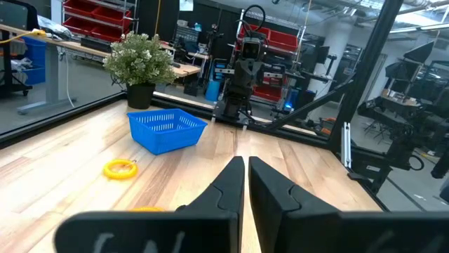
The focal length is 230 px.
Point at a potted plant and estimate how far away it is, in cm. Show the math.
Location: (137, 62)
Opposite edges: (119, 81), (166, 52)
Size in the image = √((166 - 119)² + (81 - 52)²) = 55 px
Actual size ≈ 16.0 cm
Depth = focal length · actual size / size in the image = 230 · 16.0 / 55 = 66.9 cm
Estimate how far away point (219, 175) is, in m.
0.083
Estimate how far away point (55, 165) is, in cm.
37.0
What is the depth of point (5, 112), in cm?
213.7
